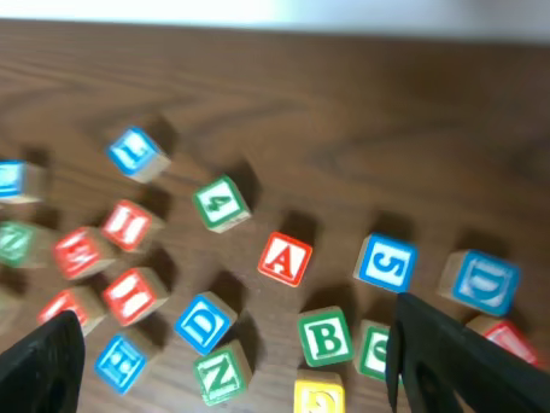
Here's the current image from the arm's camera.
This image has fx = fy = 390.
How far is the cube seen at (479, 279) from the end effector fingertips?
=> approximately 21.1 cm
